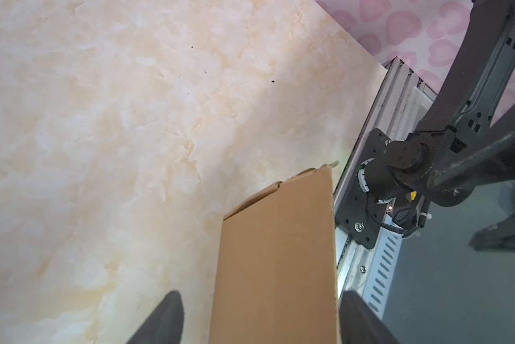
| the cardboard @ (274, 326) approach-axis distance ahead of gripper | 4.3 cm. |
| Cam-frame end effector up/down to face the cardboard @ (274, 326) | Down. |
